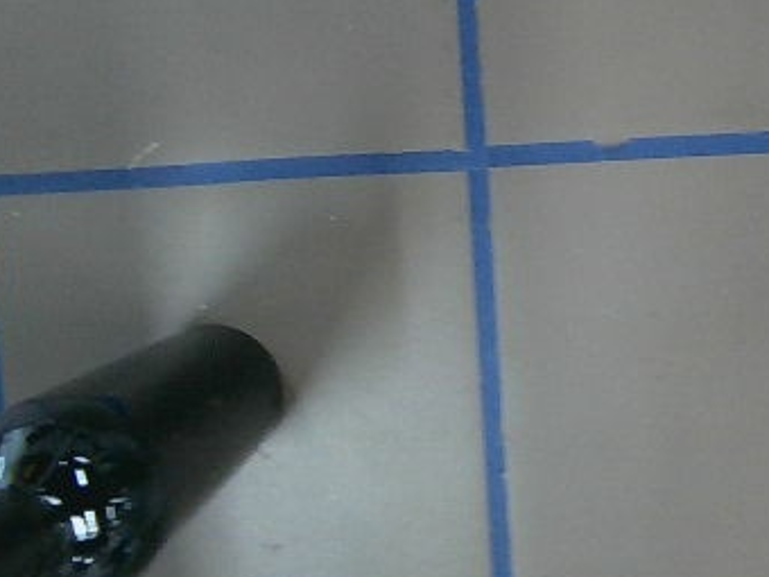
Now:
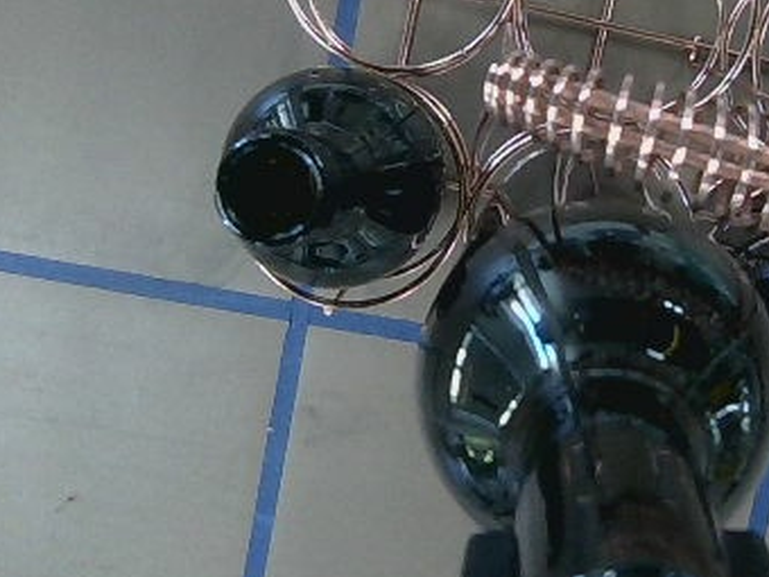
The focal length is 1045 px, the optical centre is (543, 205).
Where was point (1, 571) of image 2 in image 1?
[757, 475]
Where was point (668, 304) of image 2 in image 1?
out of view
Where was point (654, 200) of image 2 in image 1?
out of view
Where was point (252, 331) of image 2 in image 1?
out of view
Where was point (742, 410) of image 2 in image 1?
out of view
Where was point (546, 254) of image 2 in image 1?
moved
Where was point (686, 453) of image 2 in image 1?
out of view
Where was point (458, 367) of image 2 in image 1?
moved
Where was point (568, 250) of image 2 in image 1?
moved
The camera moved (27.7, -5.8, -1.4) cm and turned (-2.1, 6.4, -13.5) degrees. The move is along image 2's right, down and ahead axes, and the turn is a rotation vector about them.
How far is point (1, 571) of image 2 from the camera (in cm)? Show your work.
In image 1: (757, 475)
Lens distortion: small
With the camera's turn undone = (757, 475) rotated by (2.1, -6.4, 13.5) degrees = (575, 459)
Parallax in x = 575 − 1 = 574 px
Pixels from centre = 575 − 543 = 32 px
Depth = (focal length × move right − pixels from centre × move ahead) ÷ parallax = (1045 × 27.7 − 32 × (-1.4)) ÷ 574 = (28946.5 − (-44.8)) ÷ 574 = 28991.3 ÷ 574 = 50.5 cm
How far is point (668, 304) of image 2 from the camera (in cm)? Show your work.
In image 1: out of view, so can't triangulate
Depth by eye ≈ 19.1 cm
